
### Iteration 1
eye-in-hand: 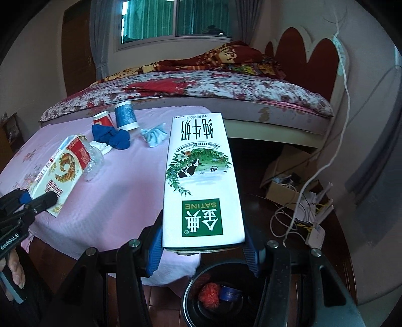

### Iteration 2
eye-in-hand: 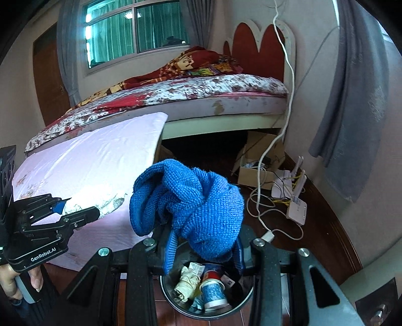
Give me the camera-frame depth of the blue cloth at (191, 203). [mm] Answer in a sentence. Looking through the camera, the blue cloth at (191, 203) is about 90 millimeters away.
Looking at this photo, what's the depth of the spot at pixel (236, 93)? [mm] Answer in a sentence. The camera is separated from the spot at pixel (236, 93) by 714 millimeters.
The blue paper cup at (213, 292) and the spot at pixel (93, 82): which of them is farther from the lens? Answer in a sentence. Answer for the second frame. Given the blue paper cup at (213, 292) and the spot at pixel (93, 82), the farther one from the lens is the spot at pixel (93, 82).
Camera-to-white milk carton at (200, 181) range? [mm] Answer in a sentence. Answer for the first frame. From where the picture was taken, the white milk carton at (200, 181) is about 108 millimeters away.
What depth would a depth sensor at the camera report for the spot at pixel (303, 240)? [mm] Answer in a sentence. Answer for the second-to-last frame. The spot at pixel (303, 240) has a depth from the camera of 585 millimeters.
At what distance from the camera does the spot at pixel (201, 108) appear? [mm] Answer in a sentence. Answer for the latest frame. The spot at pixel (201, 108) has a depth from the camera of 721 millimeters.
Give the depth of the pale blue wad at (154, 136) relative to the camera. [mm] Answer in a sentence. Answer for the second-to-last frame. The pale blue wad at (154, 136) sits 356 millimeters from the camera.
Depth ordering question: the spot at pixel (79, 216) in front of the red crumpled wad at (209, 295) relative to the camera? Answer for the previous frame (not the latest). Yes.
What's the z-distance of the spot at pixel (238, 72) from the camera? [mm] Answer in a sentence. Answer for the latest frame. In camera coordinates, the spot at pixel (238, 72) has a depth of 1200 millimeters.
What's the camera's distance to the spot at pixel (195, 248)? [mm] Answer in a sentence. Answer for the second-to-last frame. Looking through the camera, the spot at pixel (195, 248) is about 86 millimeters away.
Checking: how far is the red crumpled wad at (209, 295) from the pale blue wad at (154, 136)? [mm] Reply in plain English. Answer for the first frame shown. Straight-line distance, the red crumpled wad at (209, 295) to the pale blue wad at (154, 136): 536 millimeters.
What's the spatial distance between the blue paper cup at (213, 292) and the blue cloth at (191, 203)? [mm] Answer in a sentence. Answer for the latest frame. As the crow flies, the blue paper cup at (213, 292) to the blue cloth at (191, 203) is 405 millimeters.
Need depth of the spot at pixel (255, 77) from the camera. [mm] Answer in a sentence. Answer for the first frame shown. Looking through the camera, the spot at pixel (255, 77) is about 1019 millimeters away.
